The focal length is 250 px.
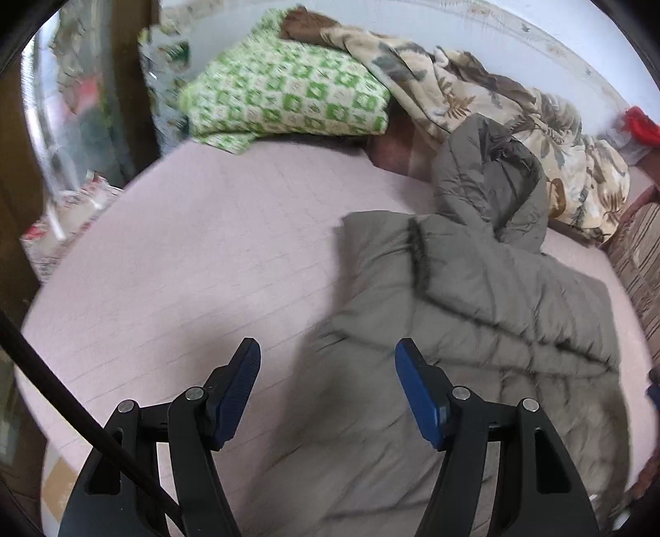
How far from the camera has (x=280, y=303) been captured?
277mm

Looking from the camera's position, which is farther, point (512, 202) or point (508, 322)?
point (512, 202)

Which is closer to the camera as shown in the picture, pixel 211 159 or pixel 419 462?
pixel 419 462

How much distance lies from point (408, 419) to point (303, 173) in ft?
1.431

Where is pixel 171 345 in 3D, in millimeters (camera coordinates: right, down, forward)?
(-170, 74, 228)

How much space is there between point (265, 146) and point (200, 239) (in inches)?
12.18

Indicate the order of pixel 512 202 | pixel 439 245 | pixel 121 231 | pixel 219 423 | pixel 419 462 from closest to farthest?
pixel 219 423 < pixel 419 462 < pixel 439 245 < pixel 121 231 < pixel 512 202

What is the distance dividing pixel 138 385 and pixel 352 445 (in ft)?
0.720

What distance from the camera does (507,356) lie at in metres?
0.202

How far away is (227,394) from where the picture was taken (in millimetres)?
71

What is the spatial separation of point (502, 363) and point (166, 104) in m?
1.054

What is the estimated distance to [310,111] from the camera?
423 millimetres

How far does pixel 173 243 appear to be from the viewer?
32.5 centimetres

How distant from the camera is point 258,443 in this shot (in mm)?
180

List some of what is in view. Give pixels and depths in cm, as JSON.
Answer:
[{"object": "grey padded jacket", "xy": [474, 298], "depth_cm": 21.0}, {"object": "bed", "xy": [173, 264], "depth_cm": 30.0}, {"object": "green checked pillow", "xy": [284, 98], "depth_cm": 41.2}, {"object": "leaf-patterned blanket", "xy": [474, 95], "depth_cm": 41.3}]

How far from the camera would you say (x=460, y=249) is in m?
0.238

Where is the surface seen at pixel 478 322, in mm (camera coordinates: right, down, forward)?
(141, 43, 208)

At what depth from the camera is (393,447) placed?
0.534ft
